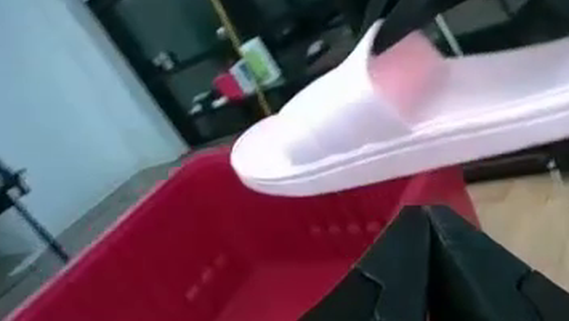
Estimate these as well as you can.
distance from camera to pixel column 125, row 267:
70.5 centimetres.
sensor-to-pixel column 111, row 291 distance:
68.8 centimetres.
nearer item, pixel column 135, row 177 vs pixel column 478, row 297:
Pixel column 478, row 297.
